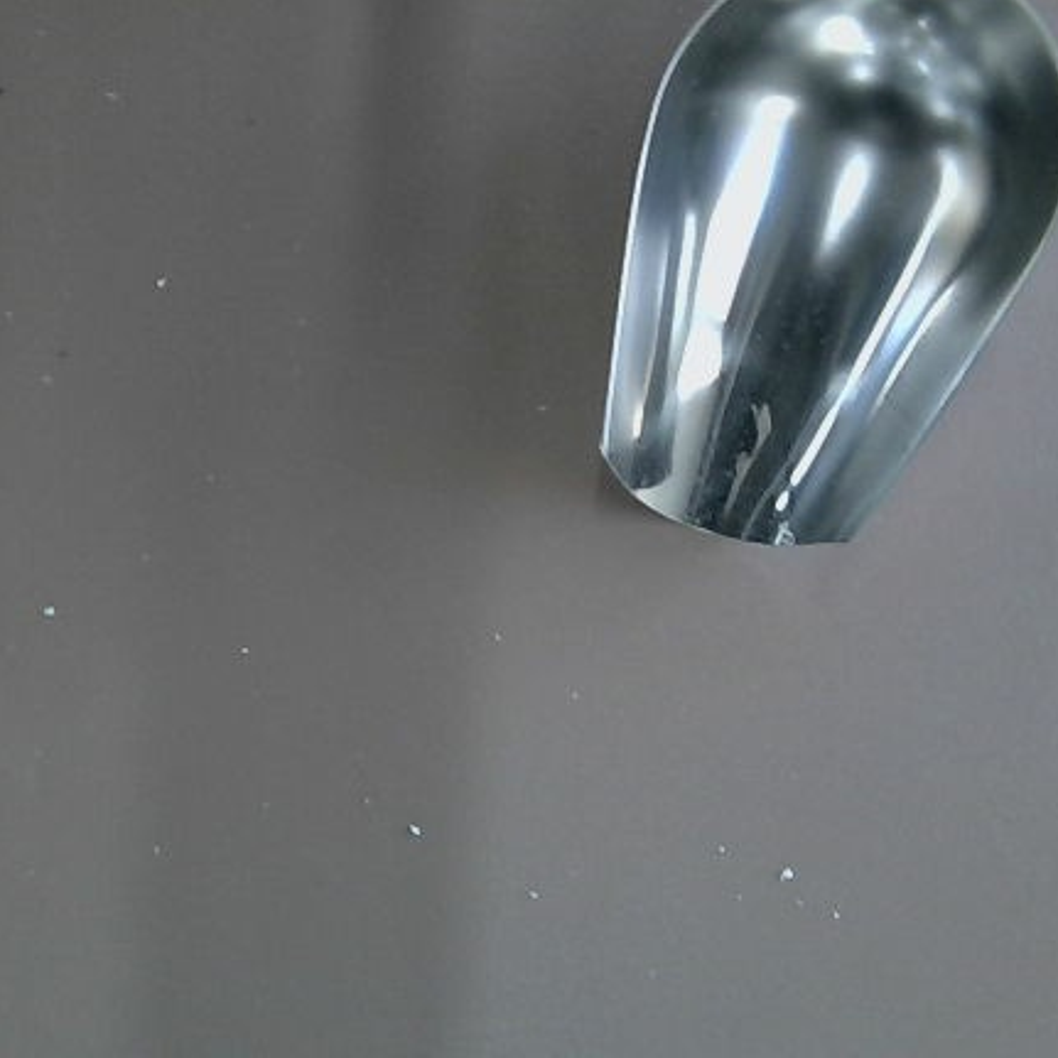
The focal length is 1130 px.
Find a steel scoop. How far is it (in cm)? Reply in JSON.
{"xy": [855, 160], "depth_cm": 27.8}
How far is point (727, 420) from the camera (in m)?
0.290
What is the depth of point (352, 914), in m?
0.315
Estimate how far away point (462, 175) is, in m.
0.305
